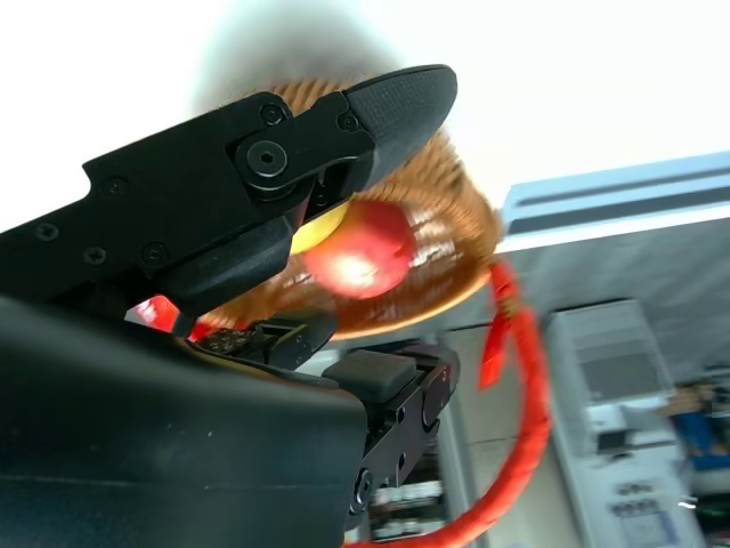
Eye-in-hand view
Is the distance from the camera to point column 98, row 143 greater than the distance to point column 108, row 238?
yes
Which sits further from the lens, point column 136, row 70 or point column 209, row 249?
point column 136, row 70
Compute the depth of point column 175, row 412 in camera coordinates. In cm, please.
6.1 cm
Where along the depth axis is point column 211, row 241, counting from the camera in cm?
7.5 cm
Could you estimate how far point column 62, row 104 is from the camera in cm?
23.8 cm
